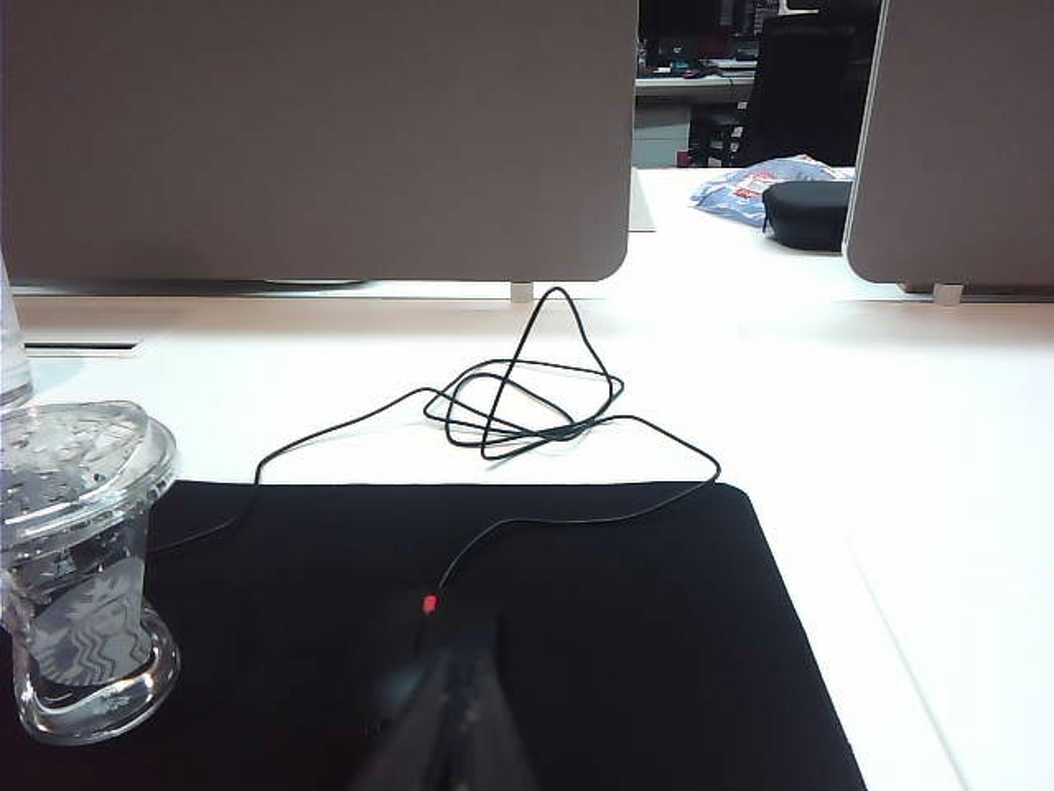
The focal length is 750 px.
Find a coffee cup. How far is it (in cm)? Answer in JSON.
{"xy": [81, 569], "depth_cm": 24.0}
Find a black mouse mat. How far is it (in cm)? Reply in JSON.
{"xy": [659, 645], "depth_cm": 31.8}
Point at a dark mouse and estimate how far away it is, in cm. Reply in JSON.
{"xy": [404, 661], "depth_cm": 27.6}
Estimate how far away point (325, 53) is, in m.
0.633
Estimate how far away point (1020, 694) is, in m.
0.296
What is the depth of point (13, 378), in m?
0.541
